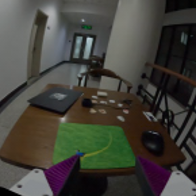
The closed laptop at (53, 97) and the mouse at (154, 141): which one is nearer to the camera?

the mouse

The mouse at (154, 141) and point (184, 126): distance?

711 millimetres

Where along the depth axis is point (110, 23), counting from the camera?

5189 millimetres

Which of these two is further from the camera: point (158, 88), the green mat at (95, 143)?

point (158, 88)

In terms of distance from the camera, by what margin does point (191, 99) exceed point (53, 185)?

3222 millimetres

